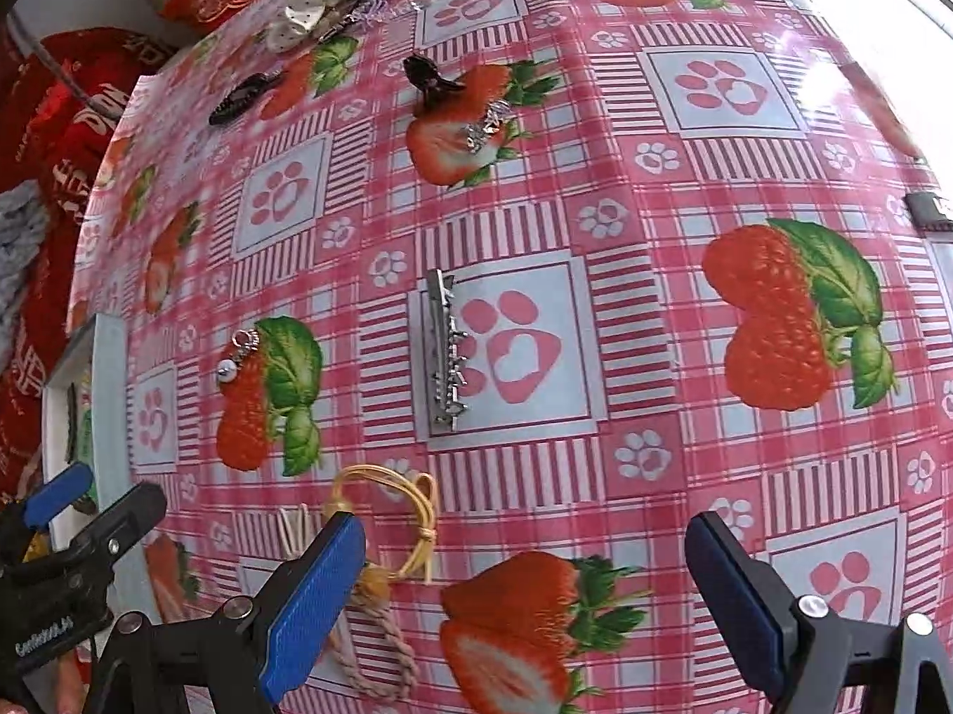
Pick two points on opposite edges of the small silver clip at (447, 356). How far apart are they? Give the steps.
Real size ~ 6.4 cm
Edges: (446, 275), (448, 429)
Apparent size = sqrt((448 - 446)**2 + (429 - 275)**2) = 154 px
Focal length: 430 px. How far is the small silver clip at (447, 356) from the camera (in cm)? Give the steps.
Depth = focal length * real size / apparent size = 430 * 6.4 / 154 = 17.9 cm
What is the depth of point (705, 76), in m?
0.160
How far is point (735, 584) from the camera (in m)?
0.077
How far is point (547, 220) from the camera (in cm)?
17.0
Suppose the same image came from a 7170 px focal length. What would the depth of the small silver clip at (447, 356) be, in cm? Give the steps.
Depth = focal length * real size / apparent size = 7170 * 6.4 / 154 = 298.0 cm
